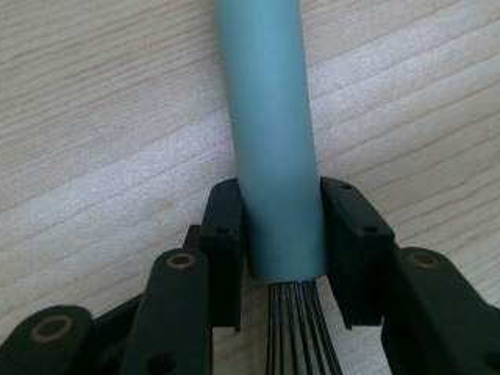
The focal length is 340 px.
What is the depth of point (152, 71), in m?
0.11
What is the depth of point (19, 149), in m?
0.11
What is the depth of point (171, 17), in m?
0.11
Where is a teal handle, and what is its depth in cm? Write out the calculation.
Position in the image: (260, 27)
Edges: (235, 143), (311, 134)
Apparent span = √((311 - 235)² + (143 - 134)²) = 77 px
True span ≈ 1.8 cm
Distance = focal length · true span / apparent span = 340 · 1.8 / 77 = 7.9 cm
